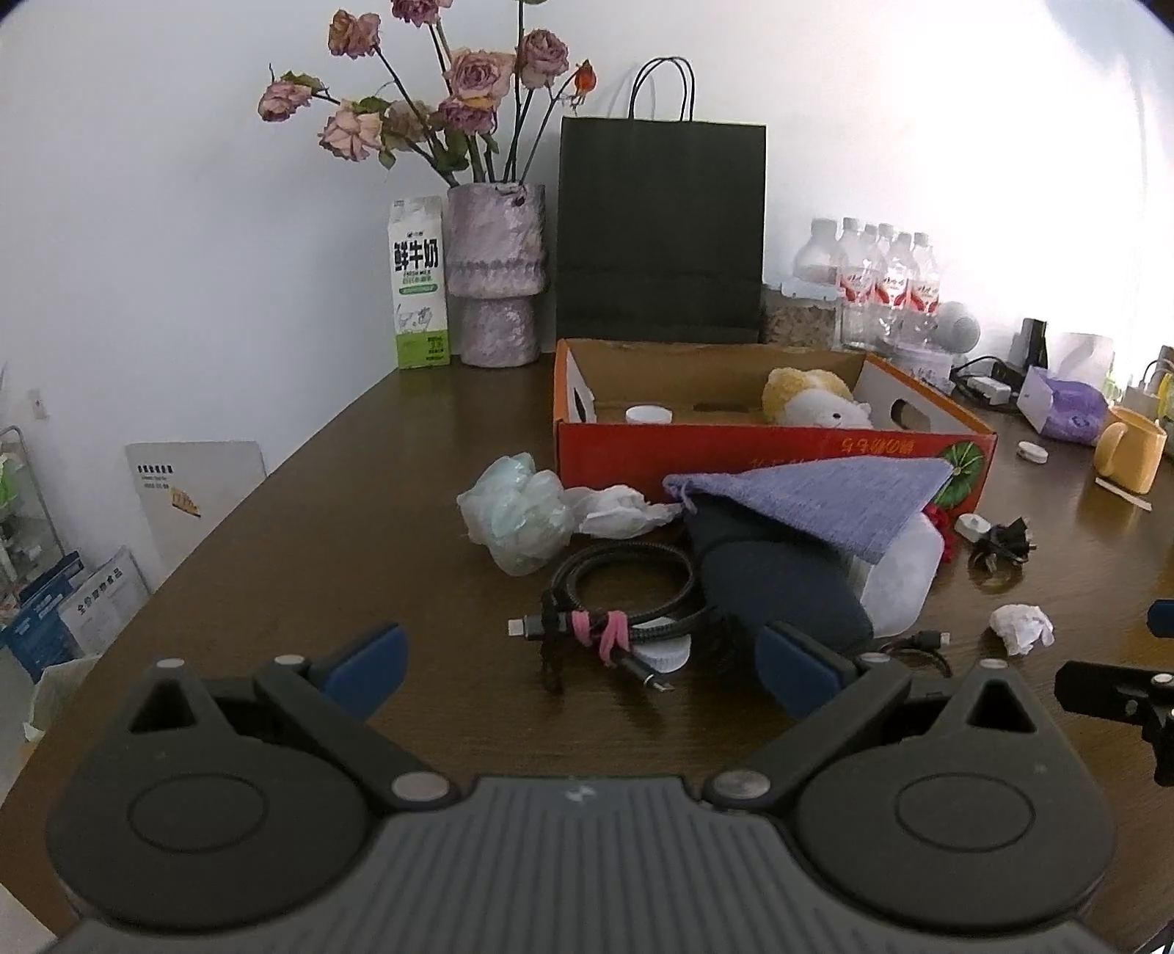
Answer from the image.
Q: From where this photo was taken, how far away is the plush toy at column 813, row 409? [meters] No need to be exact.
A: The estimated depth of the plush toy at column 813, row 409 from the camera is 0.43 meters.
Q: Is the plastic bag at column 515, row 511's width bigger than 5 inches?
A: No.
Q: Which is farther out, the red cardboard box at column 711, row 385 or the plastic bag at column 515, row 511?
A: Of the red cardboard box at column 711, row 385 and the plastic bag at column 515, row 511, the more distant from the viewpoint is the red cardboard box.
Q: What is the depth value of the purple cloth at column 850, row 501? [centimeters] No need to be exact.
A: Seen from the camera, the purple cloth at column 850, row 501 lies at a depth of 24 centimeters.
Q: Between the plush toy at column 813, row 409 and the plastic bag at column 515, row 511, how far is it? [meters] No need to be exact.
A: Taking depth into account, the plastic bag at column 515, row 511 and the plush toy at column 813, row 409 are 0.29 meters apart.
